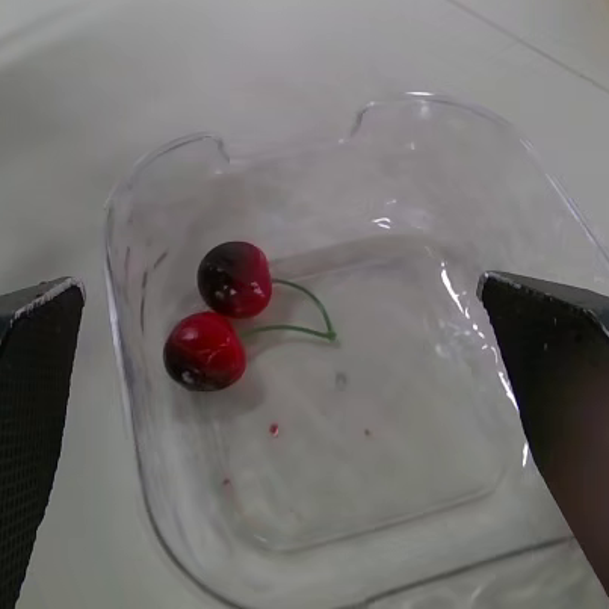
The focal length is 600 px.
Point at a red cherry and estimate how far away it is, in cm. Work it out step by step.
Position in the image: (204, 355)
Edge pixels: (184, 319), (219, 389)
Apparent span = √((219 - 184)² + (389 - 319)²) = 78 px
Actual span ≈ 3.0 cm
Depth = focal length · actual span / apparent span = 600 · 3.0 / 78 = 23.1 cm
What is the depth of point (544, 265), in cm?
25.5
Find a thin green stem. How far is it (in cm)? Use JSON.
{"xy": [284, 283], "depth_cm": 25.3}
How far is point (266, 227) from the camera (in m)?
0.28
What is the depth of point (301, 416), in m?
0.23
